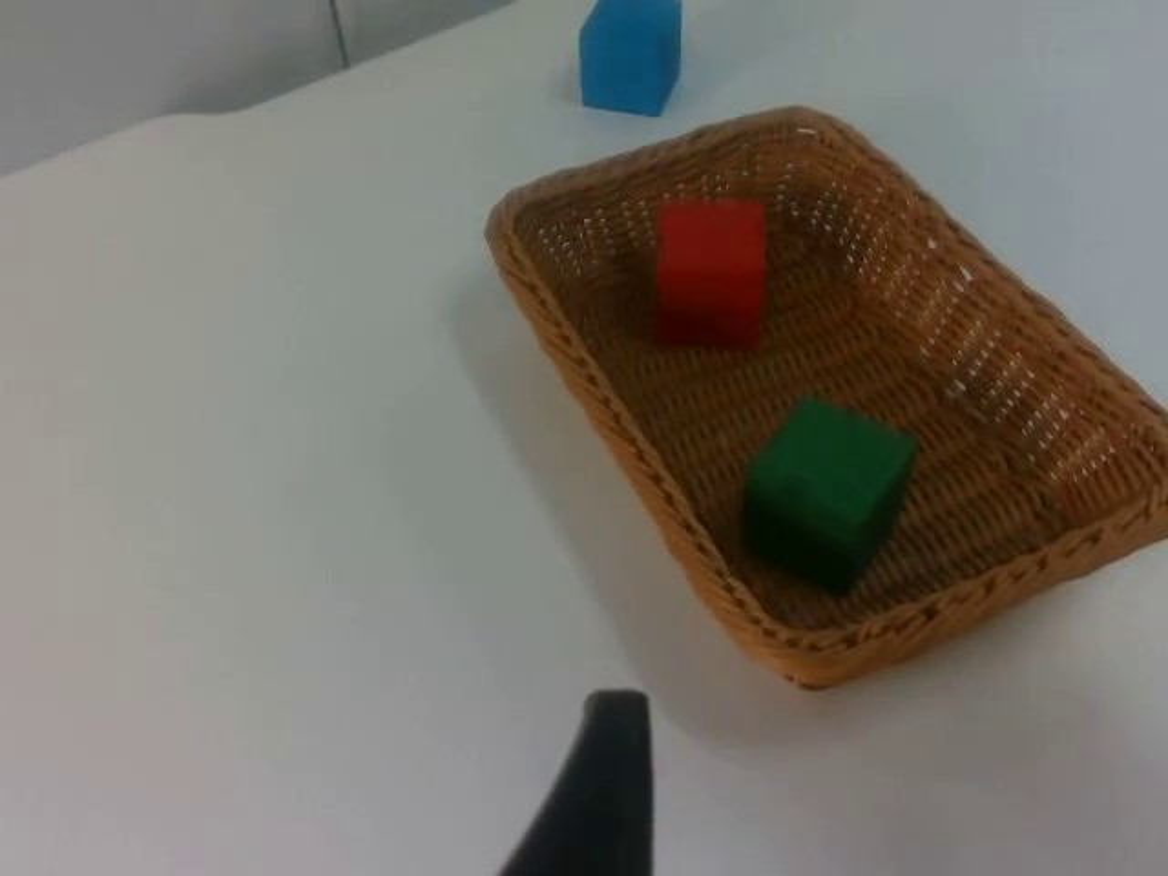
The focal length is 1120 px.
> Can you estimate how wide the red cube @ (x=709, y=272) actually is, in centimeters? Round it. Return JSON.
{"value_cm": 5}
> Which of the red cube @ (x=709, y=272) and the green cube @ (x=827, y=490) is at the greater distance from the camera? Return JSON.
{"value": "red cube"}
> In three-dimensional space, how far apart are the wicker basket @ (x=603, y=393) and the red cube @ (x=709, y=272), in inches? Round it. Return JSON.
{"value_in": 4}
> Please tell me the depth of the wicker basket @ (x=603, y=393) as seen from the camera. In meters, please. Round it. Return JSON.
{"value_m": 0.46}
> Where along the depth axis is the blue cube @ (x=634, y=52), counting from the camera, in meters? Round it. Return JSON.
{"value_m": 0.66}
